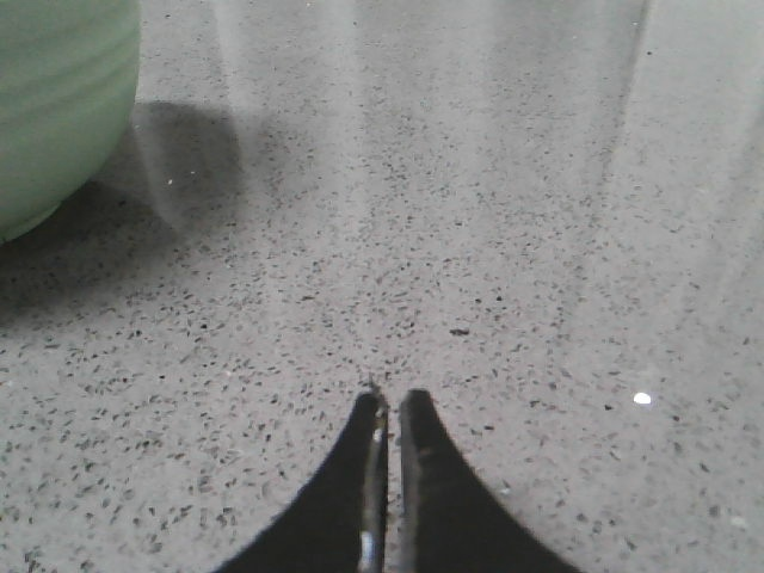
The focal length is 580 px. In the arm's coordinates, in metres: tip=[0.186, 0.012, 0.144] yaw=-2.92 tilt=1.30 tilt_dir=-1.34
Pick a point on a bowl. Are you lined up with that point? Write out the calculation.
Bowl: at (69, 56)
Spot straight below the gripper: (397, 524)
Offset right in the picture ≈ -0.094 m
Offset up in the picture ≈ 0.112 m
Picture right, in the arm's axes = (cos(yaw), sin(yaw)) = (cos(-2.92), sin(-2.92)) = (-0.976, -0.220)
Picture up, in the arm's axes = (-sin(yaw), cos(yaw)) = (0.220, -0.976)
Move = offset right · picture right + offset up · picture up = -0.094 · (-0.976, -0.220) + 0.112 · (0.220, -0.976) = (0.116, -0.089) m
Target = tip + move = (0.186, 0.012) + (0.116, -0.089) = (0.302, -0.077) m
Length of the move = √(0.116² + (-0.089)²) = 0.146 m
Lined up (within 0.02 m)? 0.146 ≥ 0.02, so no
